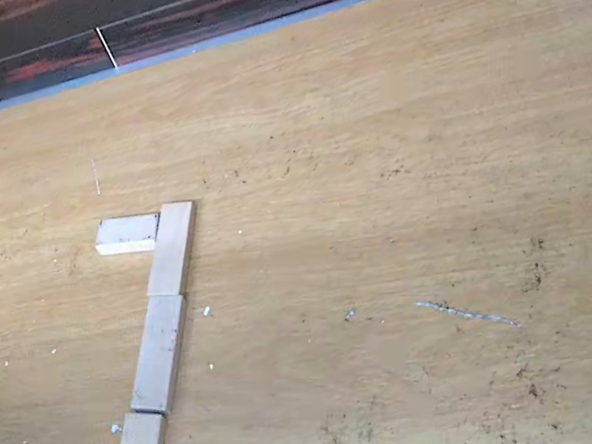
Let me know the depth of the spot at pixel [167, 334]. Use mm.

424mm

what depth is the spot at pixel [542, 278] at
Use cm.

43.5cm

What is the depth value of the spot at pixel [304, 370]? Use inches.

16.2in

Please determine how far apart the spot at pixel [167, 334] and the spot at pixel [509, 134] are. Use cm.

31.1cm

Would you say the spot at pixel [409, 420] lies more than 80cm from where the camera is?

no

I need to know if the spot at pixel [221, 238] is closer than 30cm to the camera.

no

